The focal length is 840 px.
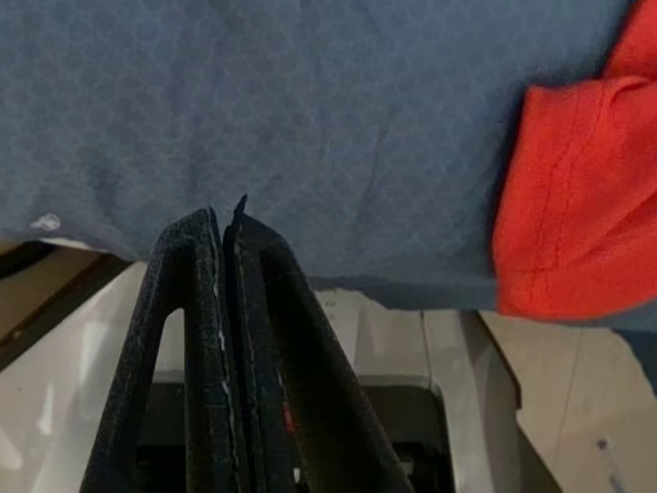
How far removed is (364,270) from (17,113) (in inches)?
6.74

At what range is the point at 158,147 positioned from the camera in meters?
0.268

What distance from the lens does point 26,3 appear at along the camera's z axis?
0.222 metres

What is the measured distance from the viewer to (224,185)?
0.967 ft

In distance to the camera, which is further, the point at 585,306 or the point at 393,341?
the point at 393,341

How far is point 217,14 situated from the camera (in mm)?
242

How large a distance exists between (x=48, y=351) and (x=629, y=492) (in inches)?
31.80

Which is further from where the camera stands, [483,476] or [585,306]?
[483,476]

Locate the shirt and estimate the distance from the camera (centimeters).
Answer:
(556, 220), 30.8 centimeters

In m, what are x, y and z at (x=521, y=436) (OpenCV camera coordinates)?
(0.156, 0.160, 0.750)

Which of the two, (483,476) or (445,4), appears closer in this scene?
(445,4)

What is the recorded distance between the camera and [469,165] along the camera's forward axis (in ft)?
0.989

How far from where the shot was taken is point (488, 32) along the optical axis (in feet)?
0.914

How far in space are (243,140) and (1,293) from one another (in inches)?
21.27

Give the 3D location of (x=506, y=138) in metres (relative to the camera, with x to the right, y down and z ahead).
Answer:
(0.057, -0.036, 0.299)

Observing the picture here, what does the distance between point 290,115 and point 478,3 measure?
6.6 cm

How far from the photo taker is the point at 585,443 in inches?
41.38

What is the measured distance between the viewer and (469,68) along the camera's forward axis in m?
0.281
